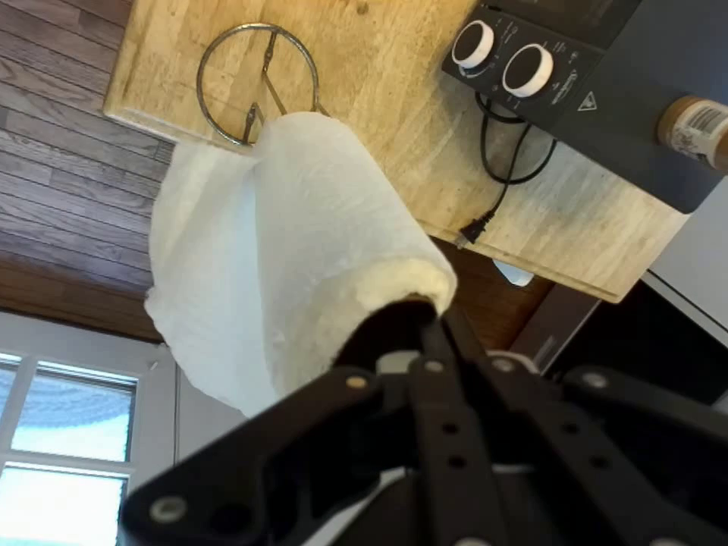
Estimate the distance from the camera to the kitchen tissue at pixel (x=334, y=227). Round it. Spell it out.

seventeen centimetres

